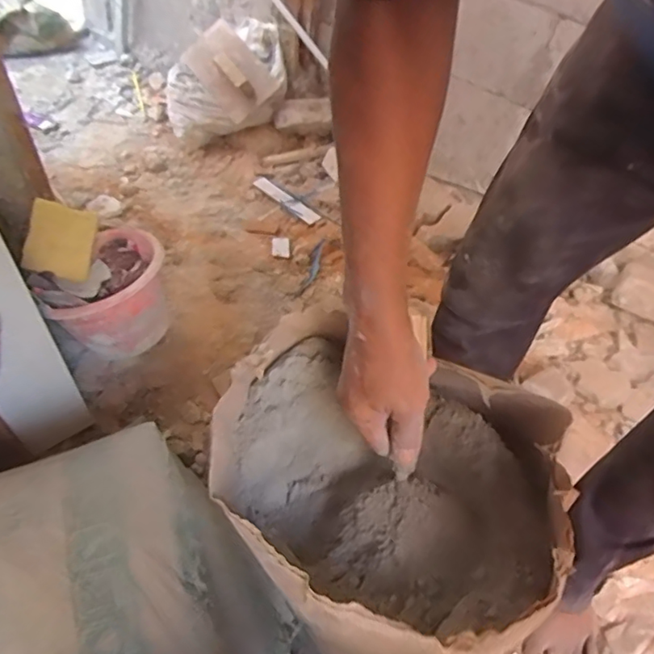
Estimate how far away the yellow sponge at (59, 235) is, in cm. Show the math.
Endpoints: (55, 201), (39, 272)
Actual size: about 13.4 cm
Size in the image = sqrt((55 - 39)^2 + (272 - 201)^2) = 73 px
Focal length: about 550 px
Depth = focal length * actual size / size in the image = 550 * 13.4 / 73 = 101.0 cm
